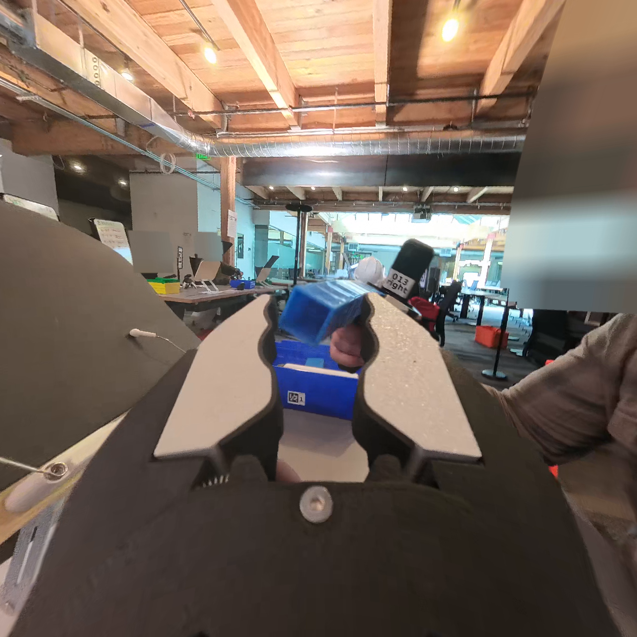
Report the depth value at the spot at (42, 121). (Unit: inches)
Around 186.0 in.
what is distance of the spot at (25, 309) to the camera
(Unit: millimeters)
Around 249 mm.
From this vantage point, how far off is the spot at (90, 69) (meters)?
Around 2.535 m.
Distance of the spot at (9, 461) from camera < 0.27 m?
Yes.
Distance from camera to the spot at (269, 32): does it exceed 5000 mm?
No.
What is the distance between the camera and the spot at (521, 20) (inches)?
Around 91.6 in.
